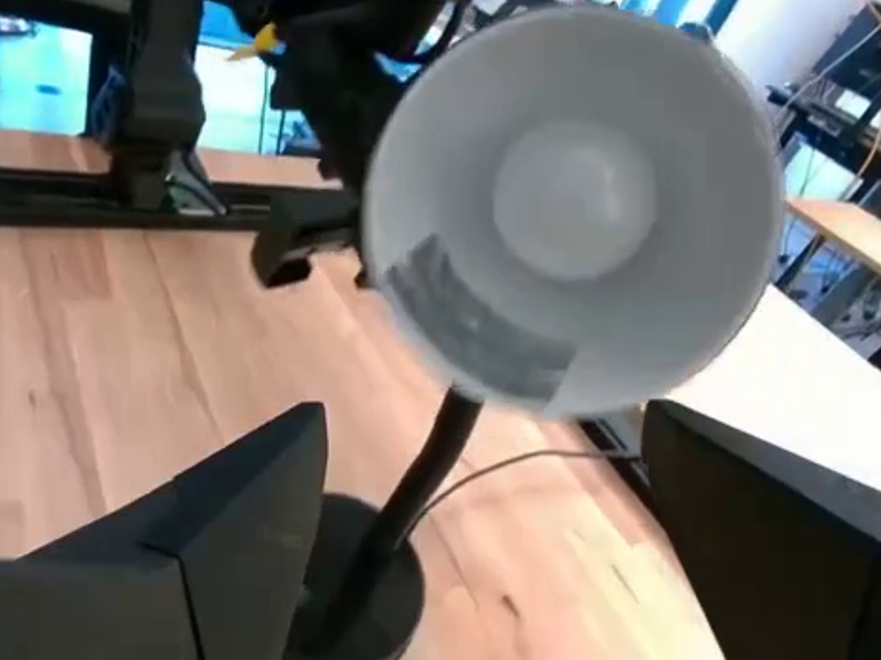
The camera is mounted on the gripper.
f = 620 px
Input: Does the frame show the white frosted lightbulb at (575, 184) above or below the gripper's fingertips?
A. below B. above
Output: B
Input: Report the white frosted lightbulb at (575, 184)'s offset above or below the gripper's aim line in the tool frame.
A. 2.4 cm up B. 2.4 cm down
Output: A
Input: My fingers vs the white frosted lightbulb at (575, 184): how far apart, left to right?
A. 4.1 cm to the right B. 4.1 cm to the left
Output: A
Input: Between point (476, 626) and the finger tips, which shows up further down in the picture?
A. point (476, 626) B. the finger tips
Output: A
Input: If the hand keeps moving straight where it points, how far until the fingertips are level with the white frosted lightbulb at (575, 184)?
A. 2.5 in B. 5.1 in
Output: B
